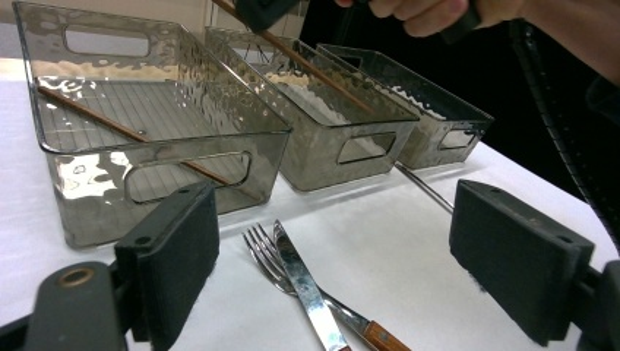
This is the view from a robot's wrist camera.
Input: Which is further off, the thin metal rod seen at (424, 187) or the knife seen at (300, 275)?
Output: The thin metal rod.
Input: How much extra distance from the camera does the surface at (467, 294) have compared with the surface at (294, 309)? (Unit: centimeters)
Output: Around 5.8 cm.
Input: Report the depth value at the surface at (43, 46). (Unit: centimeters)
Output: Around 33.3 cm.
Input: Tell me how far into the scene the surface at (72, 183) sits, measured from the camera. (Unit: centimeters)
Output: Around 17.1 cm.
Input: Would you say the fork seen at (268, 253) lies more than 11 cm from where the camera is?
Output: Yes.
